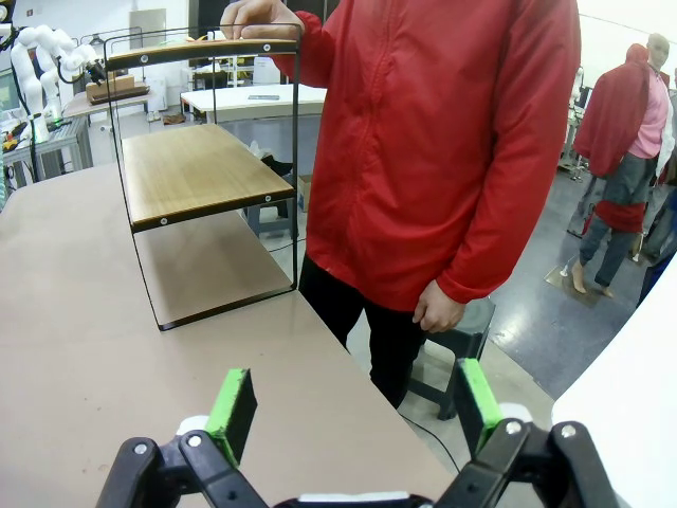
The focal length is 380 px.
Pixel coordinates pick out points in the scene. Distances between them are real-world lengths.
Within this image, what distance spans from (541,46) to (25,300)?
0.830 m

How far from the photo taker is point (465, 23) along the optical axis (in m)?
0.386

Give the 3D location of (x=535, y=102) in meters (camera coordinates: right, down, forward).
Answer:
(0.232, -0.191, 0.379)

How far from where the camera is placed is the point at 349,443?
14.24 inches

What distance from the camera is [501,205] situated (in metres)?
0.447

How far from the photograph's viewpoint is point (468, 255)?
0.493 meters

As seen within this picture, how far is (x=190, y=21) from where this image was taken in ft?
16.677

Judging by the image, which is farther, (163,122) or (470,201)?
(163,122)

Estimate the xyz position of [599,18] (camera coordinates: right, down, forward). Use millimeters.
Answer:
(3877, -3658, 3824)

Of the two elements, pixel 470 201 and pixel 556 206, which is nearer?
pixel 470 201

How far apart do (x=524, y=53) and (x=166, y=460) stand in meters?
0.490

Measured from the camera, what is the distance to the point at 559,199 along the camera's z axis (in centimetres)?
345.9

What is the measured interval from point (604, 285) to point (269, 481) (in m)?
2.516

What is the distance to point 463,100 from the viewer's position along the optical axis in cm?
43.1

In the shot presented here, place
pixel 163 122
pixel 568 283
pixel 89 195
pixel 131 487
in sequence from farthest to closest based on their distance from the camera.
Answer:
pixel 163 122 → pixel 568 283 → pixel 89 195 → pixel 131 487

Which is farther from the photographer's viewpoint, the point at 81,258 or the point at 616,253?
the point at 616,253

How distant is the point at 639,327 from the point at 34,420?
0.916 metres

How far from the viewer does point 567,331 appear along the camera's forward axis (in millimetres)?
1835

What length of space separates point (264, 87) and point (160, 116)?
3.831m

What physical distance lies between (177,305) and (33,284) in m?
0.305

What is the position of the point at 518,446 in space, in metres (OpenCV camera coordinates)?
(0.047, 0.048, 0.085)

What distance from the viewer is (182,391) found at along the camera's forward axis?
1.293 feet

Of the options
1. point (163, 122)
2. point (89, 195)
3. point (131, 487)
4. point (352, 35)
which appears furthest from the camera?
point (163, 122)
